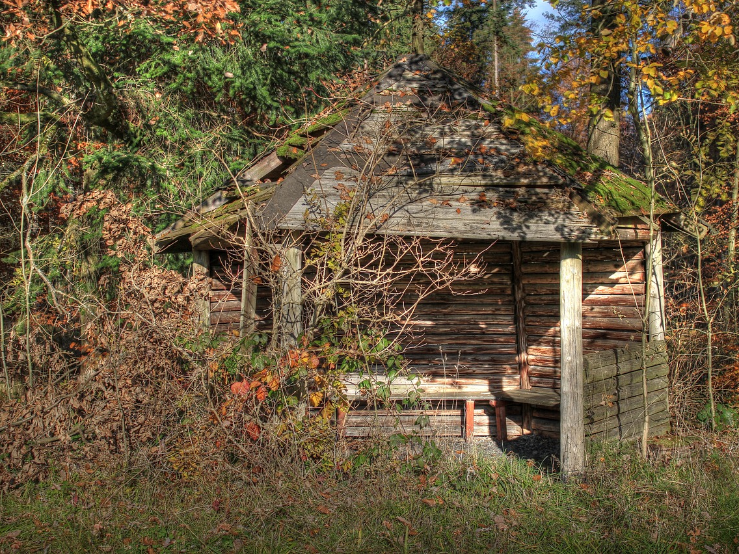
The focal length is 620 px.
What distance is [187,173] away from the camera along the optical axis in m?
12.7

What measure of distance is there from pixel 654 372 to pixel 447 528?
410 cm

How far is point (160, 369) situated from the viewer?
6.41 m

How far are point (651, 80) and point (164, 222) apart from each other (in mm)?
9617

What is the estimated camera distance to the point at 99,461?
613 cm

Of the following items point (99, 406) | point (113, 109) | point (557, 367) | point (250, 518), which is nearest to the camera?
point (250, 518)

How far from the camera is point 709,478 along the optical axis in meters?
5.82

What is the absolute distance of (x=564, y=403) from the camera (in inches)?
250

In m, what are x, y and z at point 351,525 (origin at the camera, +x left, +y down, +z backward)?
(0.14, 1.97, -4.91)

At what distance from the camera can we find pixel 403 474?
5643 millimetres

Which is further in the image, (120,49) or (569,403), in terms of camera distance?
(120,49)

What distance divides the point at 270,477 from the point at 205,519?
66 centimetres

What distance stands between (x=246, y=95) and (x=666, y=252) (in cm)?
1156

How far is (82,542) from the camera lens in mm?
4914

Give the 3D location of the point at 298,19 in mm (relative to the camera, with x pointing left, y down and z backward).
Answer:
(1506, -5518, -13226)

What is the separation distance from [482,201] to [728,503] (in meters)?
3.55

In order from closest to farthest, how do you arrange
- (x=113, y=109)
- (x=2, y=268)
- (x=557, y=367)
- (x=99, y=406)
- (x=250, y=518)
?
(x=250, y=518)
(x=99, y=406)
(x=557, y=367)
(x=113, y=109)
(x=2, y=268)

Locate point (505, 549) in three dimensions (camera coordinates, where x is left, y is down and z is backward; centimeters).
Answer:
(-103, 206, -462)

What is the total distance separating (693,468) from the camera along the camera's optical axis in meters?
6.00

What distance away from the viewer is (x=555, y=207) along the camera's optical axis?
20.5ft

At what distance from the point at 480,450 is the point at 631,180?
177 inches

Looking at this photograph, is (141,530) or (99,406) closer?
(141,530)

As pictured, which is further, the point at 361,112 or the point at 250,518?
the point at 361,112
